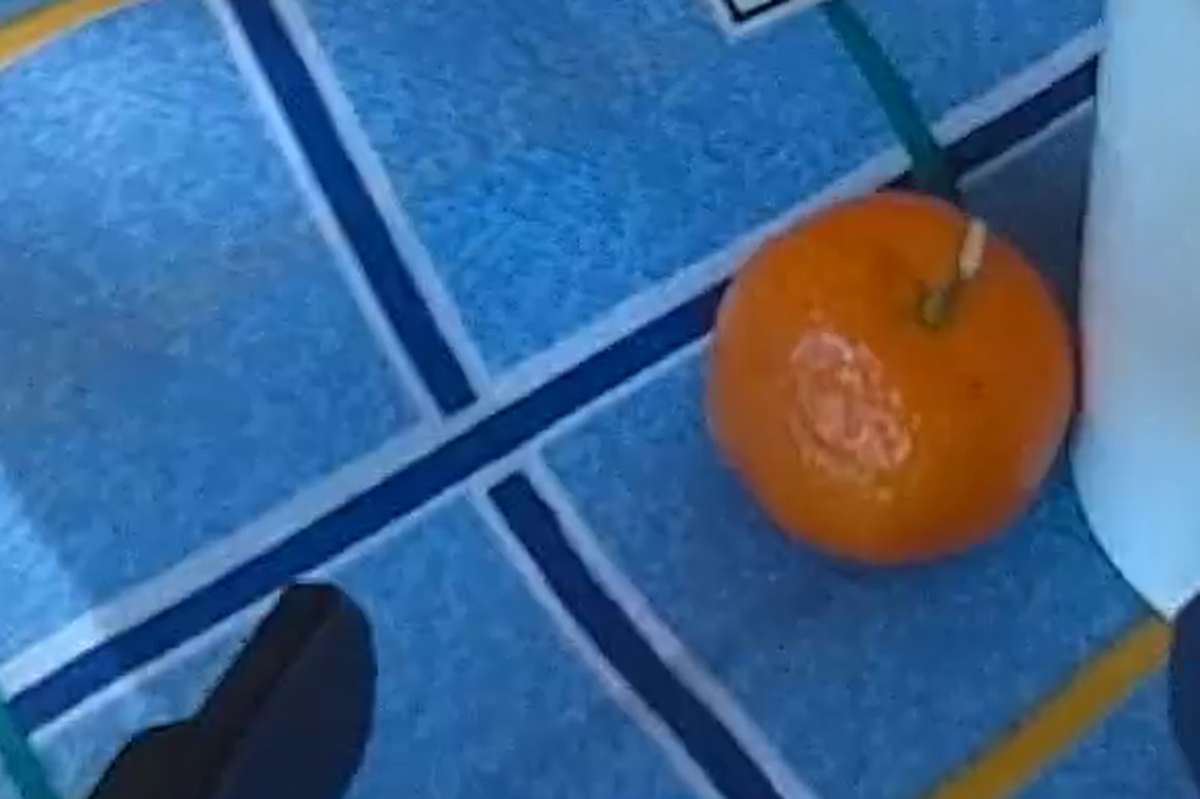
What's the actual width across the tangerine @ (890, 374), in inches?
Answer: 1.8 in
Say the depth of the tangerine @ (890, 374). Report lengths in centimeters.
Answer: 14.7 cm
